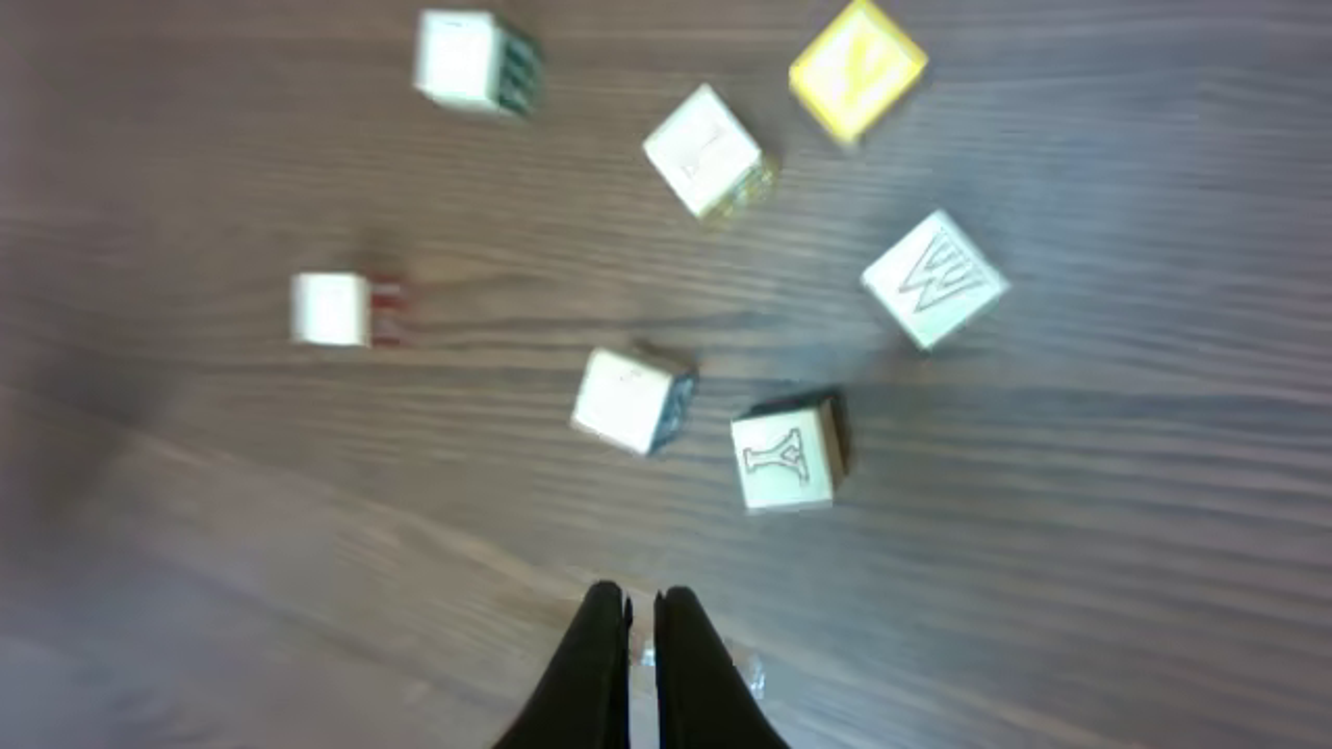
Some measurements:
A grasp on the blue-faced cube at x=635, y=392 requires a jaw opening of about 4.0 cm.
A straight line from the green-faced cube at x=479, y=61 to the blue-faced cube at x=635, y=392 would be 13.4 cm long.
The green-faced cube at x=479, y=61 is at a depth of 24.6 cm.
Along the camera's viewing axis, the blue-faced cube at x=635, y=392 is 23.4 cm out.
